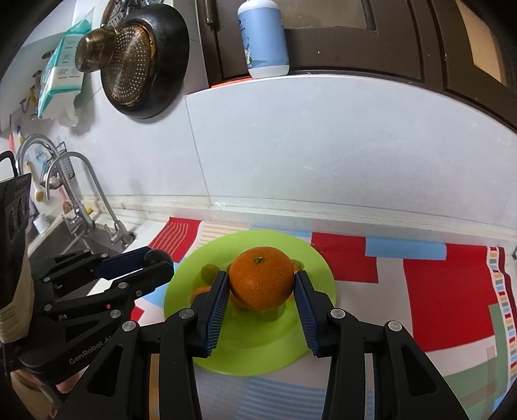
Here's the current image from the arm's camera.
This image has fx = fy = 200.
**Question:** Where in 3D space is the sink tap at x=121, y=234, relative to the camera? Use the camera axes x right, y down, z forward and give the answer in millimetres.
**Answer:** -322, 27, 376

